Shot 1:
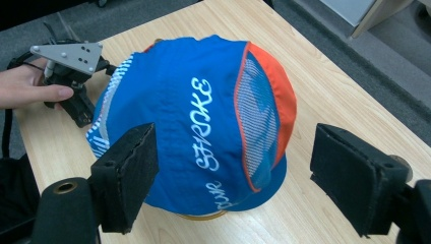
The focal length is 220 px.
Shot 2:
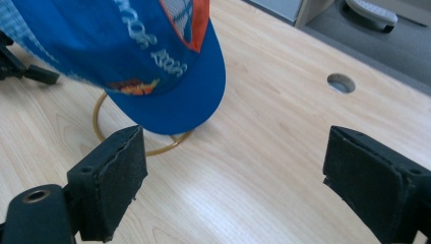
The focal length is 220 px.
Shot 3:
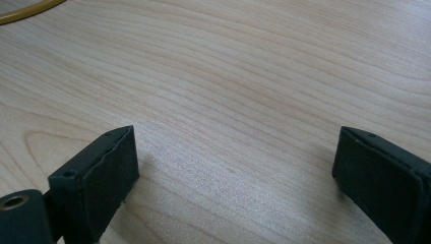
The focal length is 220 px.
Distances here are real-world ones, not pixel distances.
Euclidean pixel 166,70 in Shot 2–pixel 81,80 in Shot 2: 7.1 centimeters.
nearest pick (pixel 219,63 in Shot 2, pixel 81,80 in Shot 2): Pixel 81,80 in Shot 2.
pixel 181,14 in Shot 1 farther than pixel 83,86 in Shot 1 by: 17.5 centimeters.
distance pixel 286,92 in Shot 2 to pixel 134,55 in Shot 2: 27.7 centimeters.
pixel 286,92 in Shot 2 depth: 37.5 centimeters.
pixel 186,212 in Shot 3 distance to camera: 9.1 centimeters.
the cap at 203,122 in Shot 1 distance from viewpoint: 13.3 centimeters.
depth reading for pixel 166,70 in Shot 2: 19.8 centimeters.
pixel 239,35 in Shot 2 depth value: 45.8 centimeters.
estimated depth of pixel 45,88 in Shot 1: 31.1 centimeters.
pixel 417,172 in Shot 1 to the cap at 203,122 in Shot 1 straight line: 43.8 centimeters.
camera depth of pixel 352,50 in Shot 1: 132.4 centimeters.
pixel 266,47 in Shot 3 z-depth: 13.5 centimeters.
